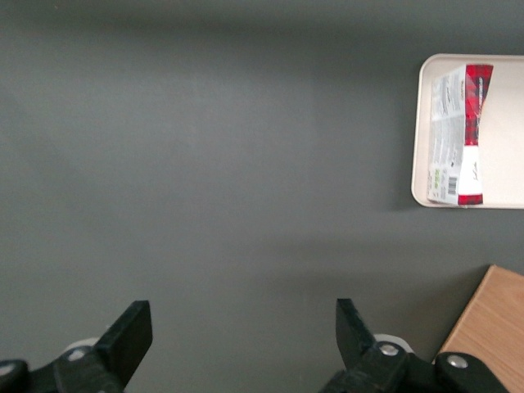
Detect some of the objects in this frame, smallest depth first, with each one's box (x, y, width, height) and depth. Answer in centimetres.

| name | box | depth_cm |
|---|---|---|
| red and white package | [427, 64, 66, 142] | 48.1 |
| brown wooden box | [440, 265, 84, 128] | 52.8 |
| white plastic tray | [412, 54, 112, 155] | 56.7 |

